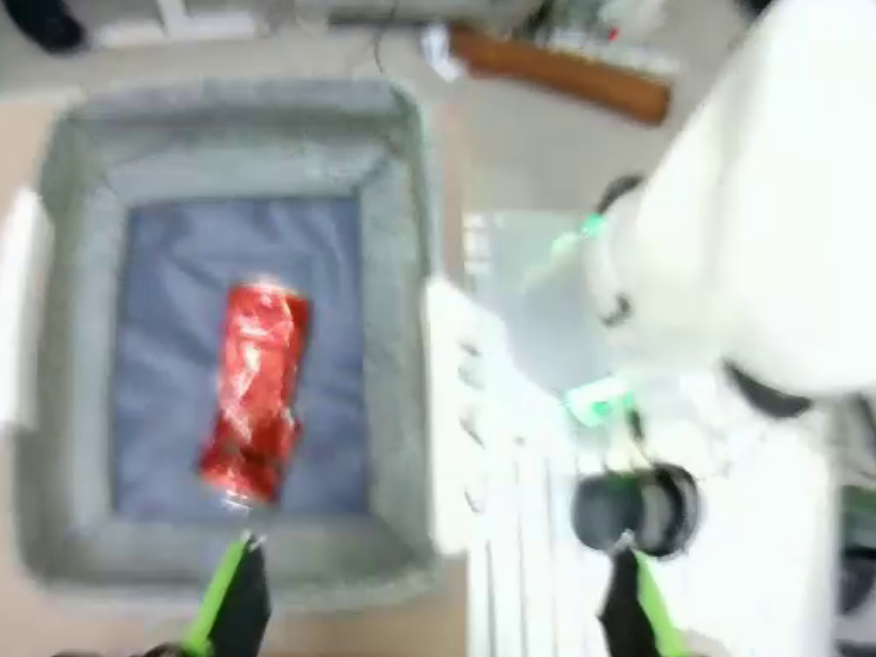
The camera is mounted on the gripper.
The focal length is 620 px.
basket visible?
Yes.
